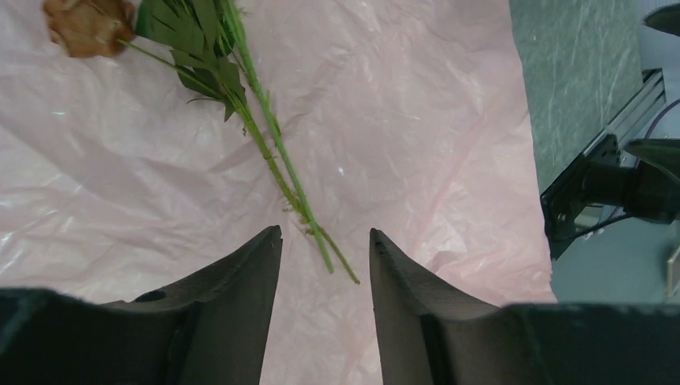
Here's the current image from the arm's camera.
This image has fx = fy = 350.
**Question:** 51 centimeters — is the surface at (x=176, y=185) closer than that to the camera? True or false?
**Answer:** True

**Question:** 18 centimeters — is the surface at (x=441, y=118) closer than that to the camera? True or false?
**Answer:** False

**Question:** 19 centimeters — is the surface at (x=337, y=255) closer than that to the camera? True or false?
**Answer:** False

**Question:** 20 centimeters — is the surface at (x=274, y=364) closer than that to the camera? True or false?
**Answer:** False

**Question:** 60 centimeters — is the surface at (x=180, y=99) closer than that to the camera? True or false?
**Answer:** True

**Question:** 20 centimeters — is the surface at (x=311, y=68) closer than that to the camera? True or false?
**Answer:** False

